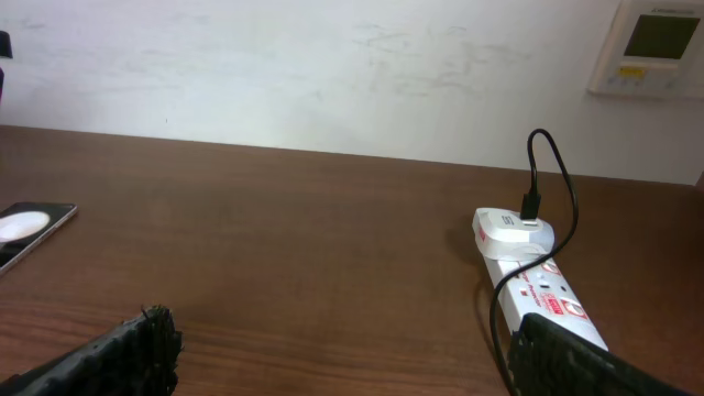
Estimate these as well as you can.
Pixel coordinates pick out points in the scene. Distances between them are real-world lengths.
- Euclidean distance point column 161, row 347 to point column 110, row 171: 53 cm
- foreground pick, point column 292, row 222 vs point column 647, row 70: point column 292, row 222
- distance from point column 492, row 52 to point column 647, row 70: 22 cm
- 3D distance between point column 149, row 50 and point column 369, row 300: 52 cm
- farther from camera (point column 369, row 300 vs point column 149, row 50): point column 149, row 50
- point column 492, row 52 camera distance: 53 cm
